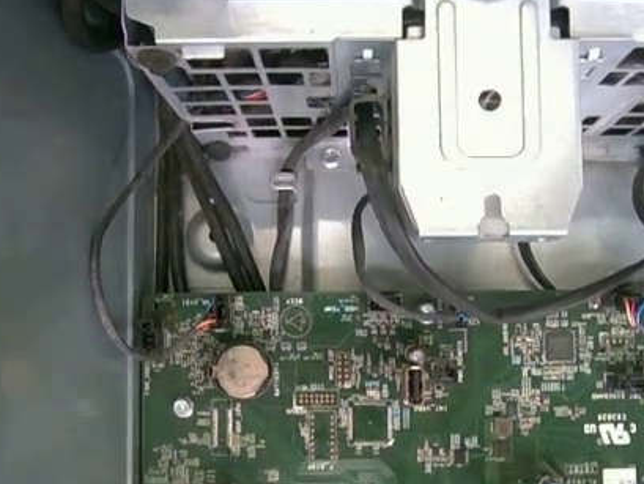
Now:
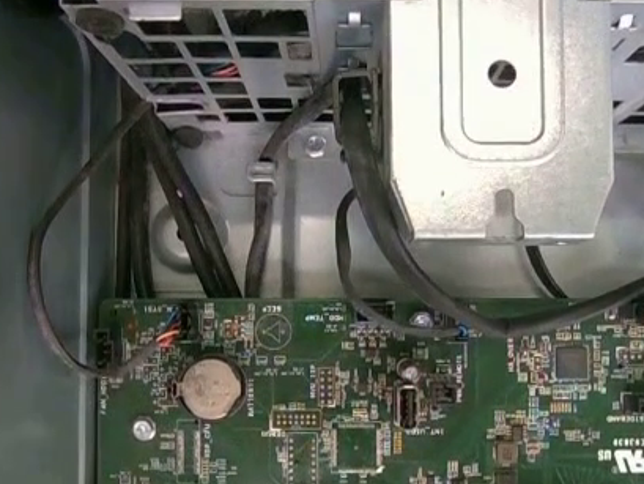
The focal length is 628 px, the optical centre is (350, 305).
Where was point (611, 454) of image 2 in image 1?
[596, 428]
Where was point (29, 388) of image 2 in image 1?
[90, 368]
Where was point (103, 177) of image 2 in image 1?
[145, 187]
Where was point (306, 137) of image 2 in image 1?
[322, 150]
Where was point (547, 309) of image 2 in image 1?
[537, 299]
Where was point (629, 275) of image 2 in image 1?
[610, 268]
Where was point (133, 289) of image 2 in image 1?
[170, 285]
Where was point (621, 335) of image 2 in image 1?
[603, 321]
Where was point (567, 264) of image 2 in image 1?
[554, 259]
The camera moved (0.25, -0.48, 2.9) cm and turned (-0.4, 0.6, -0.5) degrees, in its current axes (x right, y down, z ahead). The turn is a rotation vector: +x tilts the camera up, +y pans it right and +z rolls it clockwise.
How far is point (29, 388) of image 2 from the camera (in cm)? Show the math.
Same point in image 1: (90, 368)
Lens distortion: small
Without the rotation = (90, 368) rotated by (0.4, -0.6, 0.5) degrees = (82, 362)
Disparity in x = 82 - 29 = 53 px
Pixels from centre = 82 - 350 = -268 px
Depth = (focal length × move right - pixels from centre × move ahead) / disparity = (628 × 0.25 - (-268) × 2.9) / 53 = (157 - (-777.2)) / 53 = 934.2 / 53 = 17.6 cm
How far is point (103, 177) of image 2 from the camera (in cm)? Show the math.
Same point in image 1: (145, 187)
Lens distortion: small
Without the rotation = (145, 187) rotated by (0.4, -0.6, 0.5) degrees = (138, 180)
Disparity in x = 138 - 103 = 35 px
Pixels from centre = 138 - 350 = -212 px
Depth = (focal length × move right - pixels from centre × move ahead) / disparity = (628 × 0.25 - (-212) × 2.9) / 35 = (157 - (-614.8)) / 35 = 771.8 / 35 = 22.1 cm
